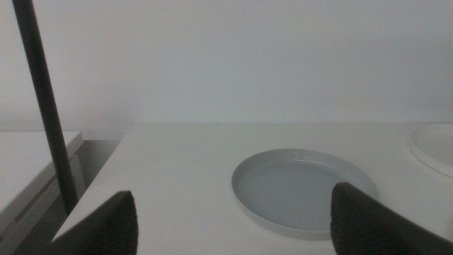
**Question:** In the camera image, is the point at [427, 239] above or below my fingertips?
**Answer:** below

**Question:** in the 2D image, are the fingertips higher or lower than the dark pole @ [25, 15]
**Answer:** lower

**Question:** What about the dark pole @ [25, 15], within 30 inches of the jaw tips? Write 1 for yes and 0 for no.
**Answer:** 1

